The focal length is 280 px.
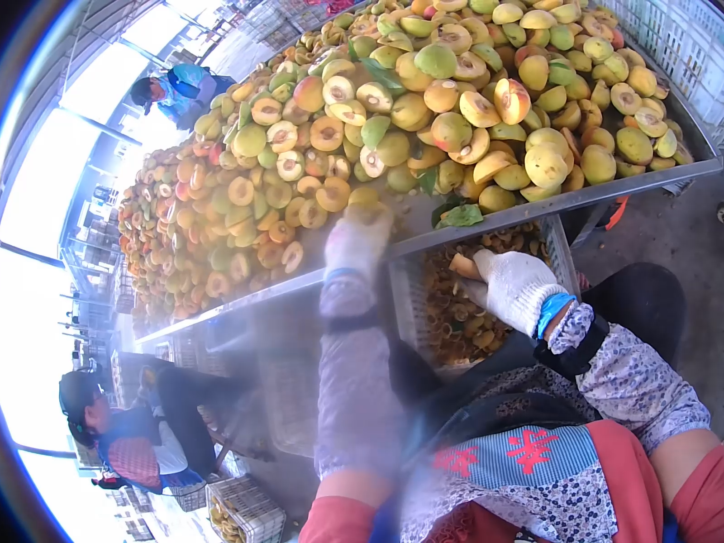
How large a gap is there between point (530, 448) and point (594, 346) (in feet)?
0.401

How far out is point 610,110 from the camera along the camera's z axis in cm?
26.7

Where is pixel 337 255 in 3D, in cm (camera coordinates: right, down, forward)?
(-3.1, -2.0, 34.9)

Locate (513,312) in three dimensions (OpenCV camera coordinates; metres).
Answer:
(0.159, 0.044, 0.261)

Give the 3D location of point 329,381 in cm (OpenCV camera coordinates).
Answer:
(-4.0, 12.3, 29.7)

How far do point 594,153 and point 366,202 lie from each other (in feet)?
1.191

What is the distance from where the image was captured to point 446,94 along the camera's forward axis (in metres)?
0.308

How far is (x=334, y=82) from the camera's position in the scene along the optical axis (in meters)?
0.372

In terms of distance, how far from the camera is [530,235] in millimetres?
567

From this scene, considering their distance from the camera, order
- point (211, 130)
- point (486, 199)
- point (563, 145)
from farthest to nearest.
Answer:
point (211, 130), point (486, 199), point (563, 145)

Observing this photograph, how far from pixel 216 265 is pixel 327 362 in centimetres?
40.4

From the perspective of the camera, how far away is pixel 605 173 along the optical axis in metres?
0.241

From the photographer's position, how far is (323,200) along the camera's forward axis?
491mm

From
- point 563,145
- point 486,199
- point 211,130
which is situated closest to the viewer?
point 563,145

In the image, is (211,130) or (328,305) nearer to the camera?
(328,305)

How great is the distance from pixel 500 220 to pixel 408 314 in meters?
0.284

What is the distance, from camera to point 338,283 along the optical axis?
1.037 ft

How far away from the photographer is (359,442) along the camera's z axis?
25.7 centimetres

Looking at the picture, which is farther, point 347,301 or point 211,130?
point 211,130

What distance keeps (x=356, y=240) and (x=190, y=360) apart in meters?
1.362

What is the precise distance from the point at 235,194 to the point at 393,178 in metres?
0.309

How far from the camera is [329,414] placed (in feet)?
0.923

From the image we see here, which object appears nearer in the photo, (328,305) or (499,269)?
(499,269)
